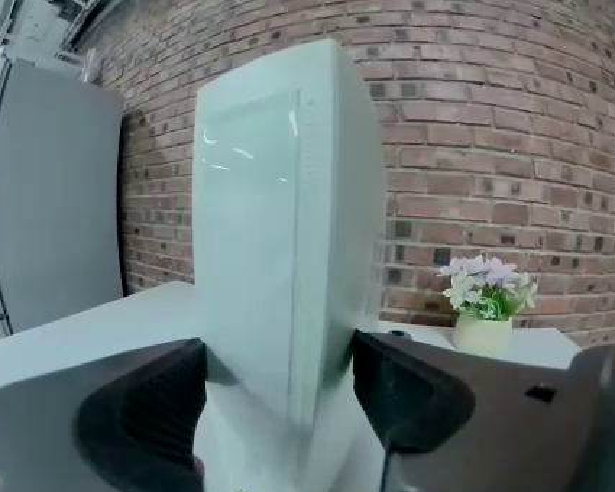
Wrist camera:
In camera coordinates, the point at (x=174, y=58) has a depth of 59.4 centimeters.
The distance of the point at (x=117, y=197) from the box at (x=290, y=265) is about 115.2 centimeters.
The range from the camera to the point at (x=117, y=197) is 77.9 centimeters.
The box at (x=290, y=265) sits 5.8 centimeters from the camera.
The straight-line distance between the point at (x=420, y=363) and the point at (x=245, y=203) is 6.8 centimeters.
